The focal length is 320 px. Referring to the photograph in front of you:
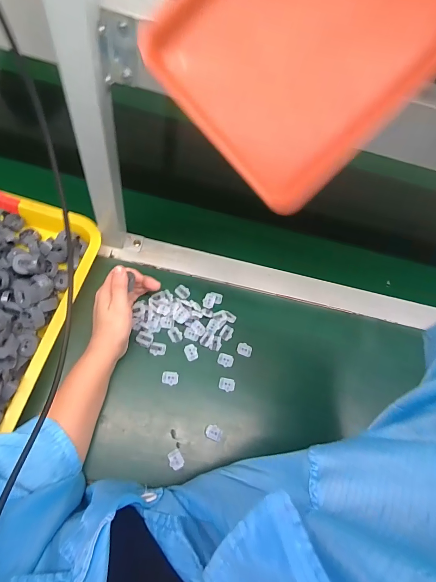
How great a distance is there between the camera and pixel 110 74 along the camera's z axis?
29.7 centimetres

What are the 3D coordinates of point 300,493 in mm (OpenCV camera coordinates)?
(67, 165, 263)

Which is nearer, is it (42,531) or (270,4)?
(270,4)

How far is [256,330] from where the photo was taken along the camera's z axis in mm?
494

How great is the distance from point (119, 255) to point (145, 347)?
156 mm

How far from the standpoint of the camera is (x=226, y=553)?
19.2cm

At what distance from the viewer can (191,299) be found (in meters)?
0.49

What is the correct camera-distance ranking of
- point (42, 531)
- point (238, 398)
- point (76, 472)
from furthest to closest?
point (238, 398) → point (76, 472) → point (42, 531)

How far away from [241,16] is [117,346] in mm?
342

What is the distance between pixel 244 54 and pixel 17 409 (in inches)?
16.39

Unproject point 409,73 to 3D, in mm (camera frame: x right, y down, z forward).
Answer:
(136, -155, 230)

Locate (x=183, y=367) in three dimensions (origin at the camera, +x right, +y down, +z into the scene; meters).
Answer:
(-0.048, 0.107, 0.448)

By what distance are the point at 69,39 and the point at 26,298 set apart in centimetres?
27.6

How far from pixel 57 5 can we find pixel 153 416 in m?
0.41

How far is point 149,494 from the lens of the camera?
30.5 centimetres

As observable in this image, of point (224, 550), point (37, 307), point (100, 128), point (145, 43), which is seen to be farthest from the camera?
point (37, 307)

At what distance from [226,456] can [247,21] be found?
446 mm

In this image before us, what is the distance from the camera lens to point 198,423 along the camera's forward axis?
16.67 inches

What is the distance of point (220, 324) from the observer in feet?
1.58

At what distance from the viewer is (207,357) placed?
0.46m

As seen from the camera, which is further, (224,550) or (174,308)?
(174,308)

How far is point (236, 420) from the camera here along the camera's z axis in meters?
0.44
